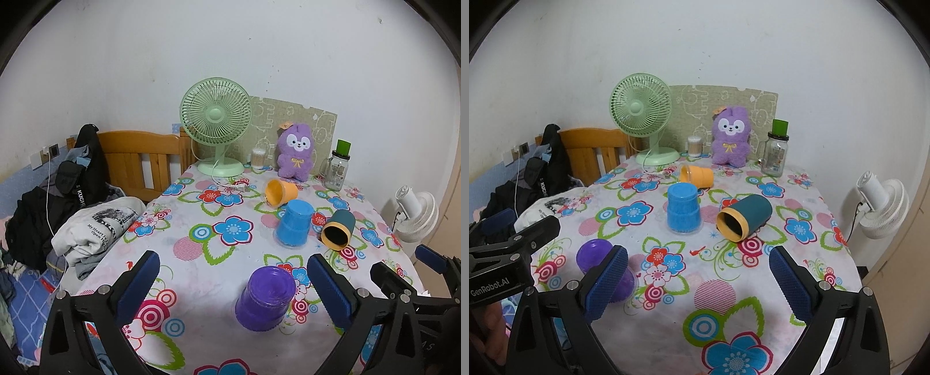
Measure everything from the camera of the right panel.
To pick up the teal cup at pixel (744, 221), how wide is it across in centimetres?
6.6
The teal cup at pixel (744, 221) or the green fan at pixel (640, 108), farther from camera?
green fan
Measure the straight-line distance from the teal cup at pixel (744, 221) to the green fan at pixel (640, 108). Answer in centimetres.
43.6
